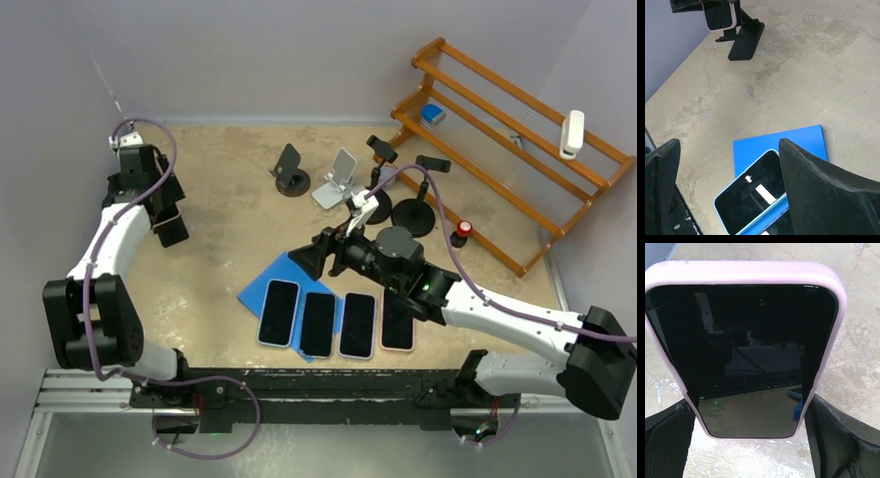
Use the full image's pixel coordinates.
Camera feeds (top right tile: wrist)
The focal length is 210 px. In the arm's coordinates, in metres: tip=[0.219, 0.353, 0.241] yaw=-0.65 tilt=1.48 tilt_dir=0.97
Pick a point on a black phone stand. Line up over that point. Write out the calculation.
Black phone stand: at (745, 41)
Going straight down, the gripper lands at: (806, 202)
Gap right in the image ≈ -0.072 m
Gap up in the image ≈ 0.390 m
Image right, in the arm's axes = (cos(yaw), sin(yaw)) = (cos(-0.65), sin(-0.65)) = (0.796, -0.605)
Image up, in the arm's axes = (-sin(yaw), cos(yaw)) = (0.605, 0.796)
Move = gap right * image right + gap up * image up = -0.072 * (0.796, -0.605) + 0.390 * (0.605, 0.796) = (0.179, 0.354) m
Goal = tip + move = (0.219, 0.353) + (0.179, 0.354) = (0.398, 0.707) m
Distance to move = sqrt(0.179^2 + 0.354^2) = 0.397 m
Lined up before moving (within 0.02 m)? 0.397 >= 0.02, so no
